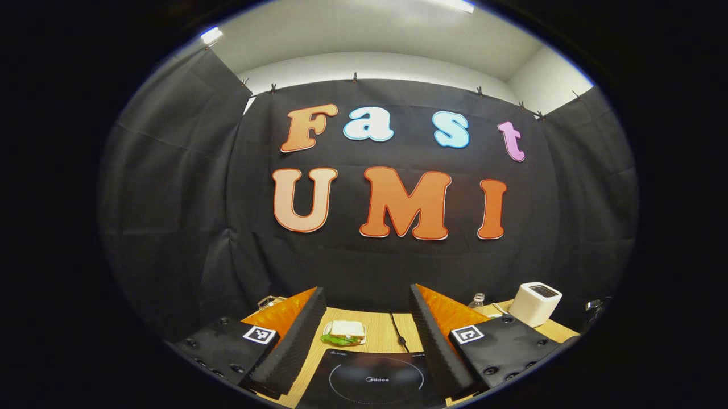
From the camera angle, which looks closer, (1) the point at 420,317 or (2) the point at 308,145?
(1) the point at 420,317

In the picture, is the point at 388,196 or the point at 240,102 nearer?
the point at 388,196

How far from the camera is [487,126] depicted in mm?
747

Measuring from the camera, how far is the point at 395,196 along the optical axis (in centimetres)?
70.9

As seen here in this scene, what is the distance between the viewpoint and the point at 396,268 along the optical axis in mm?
671

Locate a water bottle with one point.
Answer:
[478, 299]

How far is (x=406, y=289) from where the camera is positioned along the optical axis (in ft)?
2.162

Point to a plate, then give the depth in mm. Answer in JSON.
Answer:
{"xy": [363, 341], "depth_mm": 419}

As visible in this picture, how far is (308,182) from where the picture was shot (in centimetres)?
77.0

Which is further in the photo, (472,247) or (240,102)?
(240,102)

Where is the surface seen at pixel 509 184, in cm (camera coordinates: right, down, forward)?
(68.9, -11.7, 64.7)

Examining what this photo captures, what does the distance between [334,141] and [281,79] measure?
4.442ft

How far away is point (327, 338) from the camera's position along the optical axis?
40.5 centimetres

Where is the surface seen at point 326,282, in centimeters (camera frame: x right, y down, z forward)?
(-15.6, 36.4, 70.2)

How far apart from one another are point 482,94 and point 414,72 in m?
0.854

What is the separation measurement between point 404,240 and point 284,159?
2.323ft

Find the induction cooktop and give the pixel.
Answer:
(369, 378)

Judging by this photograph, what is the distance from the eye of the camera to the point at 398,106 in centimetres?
84.6

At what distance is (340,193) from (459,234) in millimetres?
523

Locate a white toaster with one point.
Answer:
(534, 304)

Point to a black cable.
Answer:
(396,329)

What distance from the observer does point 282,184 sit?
780mm
